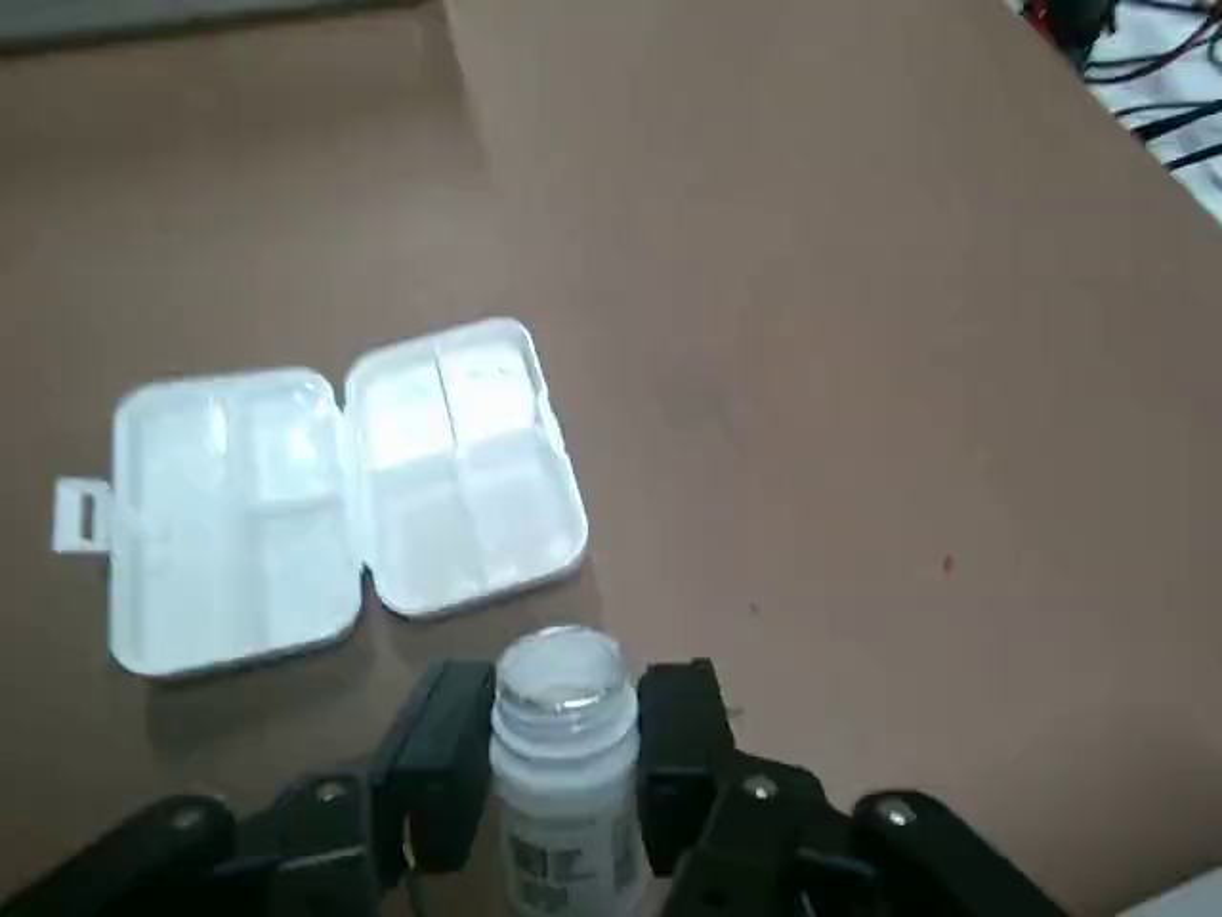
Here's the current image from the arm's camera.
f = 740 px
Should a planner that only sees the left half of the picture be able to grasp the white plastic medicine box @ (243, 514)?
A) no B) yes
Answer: B
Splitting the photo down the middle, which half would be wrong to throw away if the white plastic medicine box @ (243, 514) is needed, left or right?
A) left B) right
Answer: A
